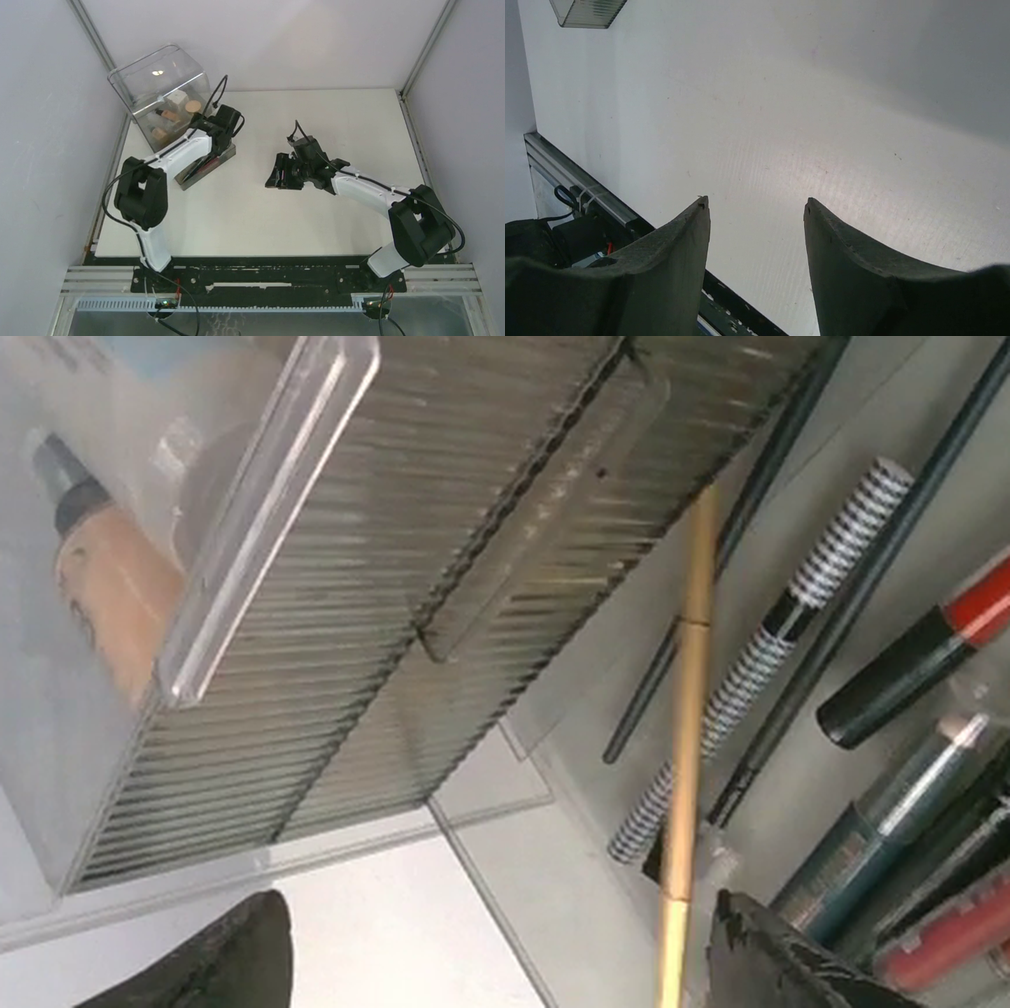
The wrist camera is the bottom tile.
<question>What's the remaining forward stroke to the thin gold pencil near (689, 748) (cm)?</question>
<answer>9.6 centimeters ahead.</answer>
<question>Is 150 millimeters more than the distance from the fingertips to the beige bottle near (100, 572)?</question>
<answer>Yes</answer>
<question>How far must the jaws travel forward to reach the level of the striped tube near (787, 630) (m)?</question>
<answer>0.104 meters along the approach axis.</answer>
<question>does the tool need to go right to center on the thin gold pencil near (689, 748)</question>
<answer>Yes</answer>
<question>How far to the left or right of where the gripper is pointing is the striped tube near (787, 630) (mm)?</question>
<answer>About 70 millimeters to the right.</answer>
